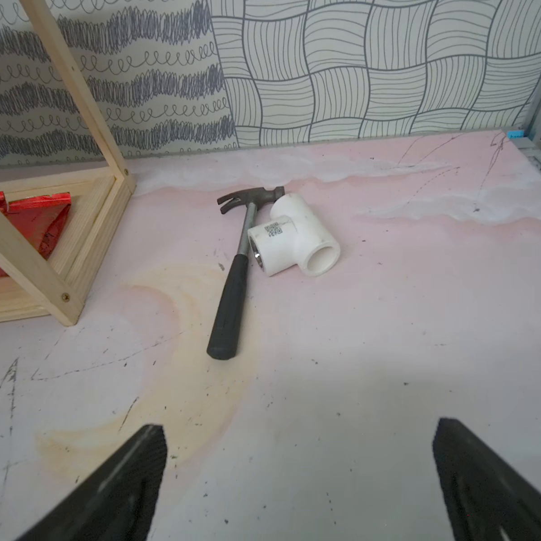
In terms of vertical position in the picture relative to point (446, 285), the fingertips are further down.
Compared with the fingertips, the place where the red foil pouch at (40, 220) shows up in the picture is higher.
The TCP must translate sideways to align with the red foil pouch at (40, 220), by 230 mm to the left.
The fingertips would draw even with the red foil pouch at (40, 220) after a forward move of 192 mm.
